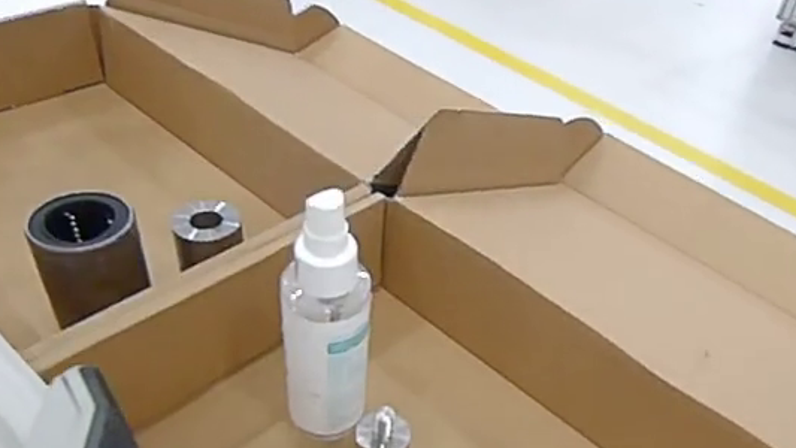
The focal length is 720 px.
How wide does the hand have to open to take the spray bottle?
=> About 39 mm.
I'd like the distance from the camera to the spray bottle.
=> About 312 mm.
